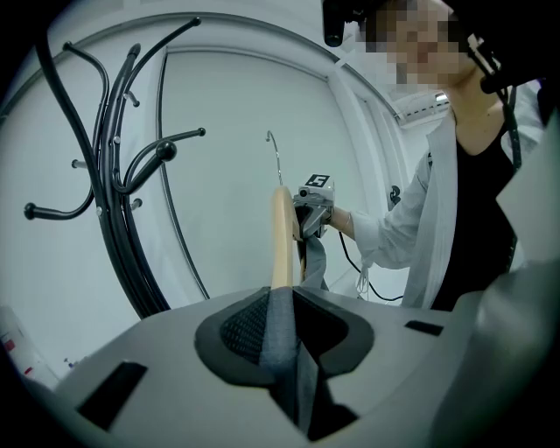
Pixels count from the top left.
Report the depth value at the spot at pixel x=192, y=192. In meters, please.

It's 0.518 meters away.

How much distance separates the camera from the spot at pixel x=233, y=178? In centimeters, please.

60.9 centimeters, roughly.

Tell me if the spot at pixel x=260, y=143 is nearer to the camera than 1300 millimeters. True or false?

true

